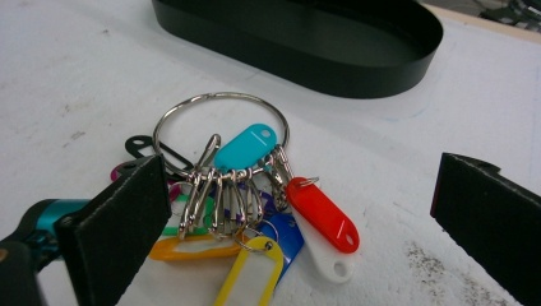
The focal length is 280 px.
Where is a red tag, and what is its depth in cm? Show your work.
Pixel: (309, 200)
Edges: (290, 181), (357, 248)
Size in pixels = √((357 - 290)² + (248 - 181)²) = 95 px
Physical size ≈ 4.7 cm
Depth = focal length × physical size / size in pixels = 280 × 4.7 / 95 = 13.9 cm
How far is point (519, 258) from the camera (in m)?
0.07
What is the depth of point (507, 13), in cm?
170.8
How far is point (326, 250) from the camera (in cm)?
13.4
